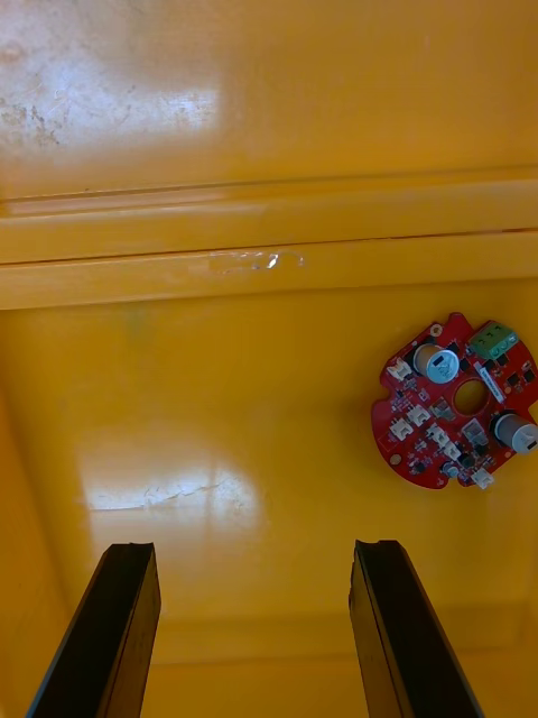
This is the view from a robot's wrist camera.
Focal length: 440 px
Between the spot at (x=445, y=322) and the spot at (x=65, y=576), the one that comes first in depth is the spot at (x=445, y=322).
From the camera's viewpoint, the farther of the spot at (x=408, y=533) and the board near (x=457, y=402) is the spot at (x=408, y=533).
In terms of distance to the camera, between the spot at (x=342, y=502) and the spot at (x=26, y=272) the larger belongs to the spot at (x=342, y=502).
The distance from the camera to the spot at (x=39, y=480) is 250 millimetres.
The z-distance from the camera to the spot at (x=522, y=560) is 270 millimetres.
